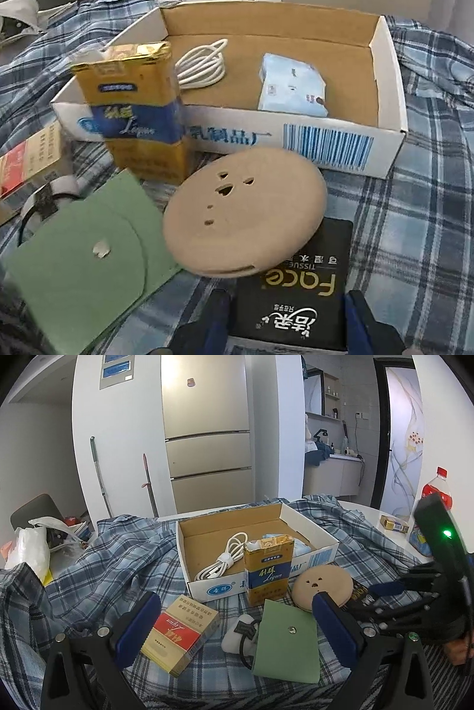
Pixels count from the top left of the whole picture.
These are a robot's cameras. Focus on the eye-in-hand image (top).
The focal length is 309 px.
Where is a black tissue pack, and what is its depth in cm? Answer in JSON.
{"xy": [295, 300], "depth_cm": 11.4}
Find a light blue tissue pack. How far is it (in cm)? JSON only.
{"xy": [292, 84], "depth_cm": 18.1}
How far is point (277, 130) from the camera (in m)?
0.163
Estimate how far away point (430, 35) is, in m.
0.261
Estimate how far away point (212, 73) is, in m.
0.223
